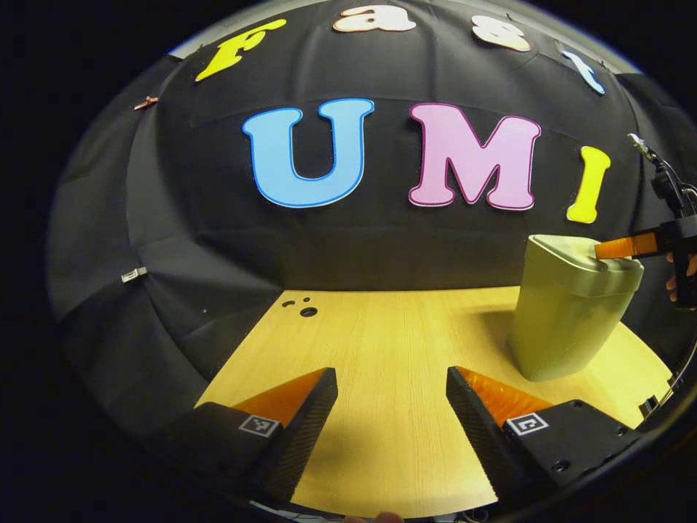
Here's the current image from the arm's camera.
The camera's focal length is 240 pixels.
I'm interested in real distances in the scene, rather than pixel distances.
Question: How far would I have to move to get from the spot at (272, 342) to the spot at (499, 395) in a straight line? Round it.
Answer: 22 in

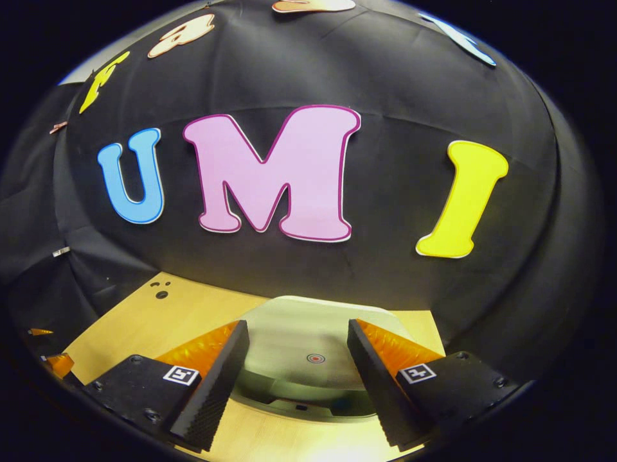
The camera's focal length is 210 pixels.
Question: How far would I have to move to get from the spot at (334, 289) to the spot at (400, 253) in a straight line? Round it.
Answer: 8 in

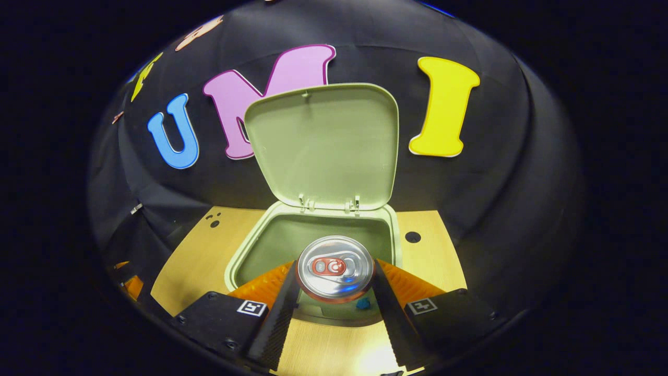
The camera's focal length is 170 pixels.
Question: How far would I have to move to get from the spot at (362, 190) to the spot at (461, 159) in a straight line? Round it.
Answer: 13 in

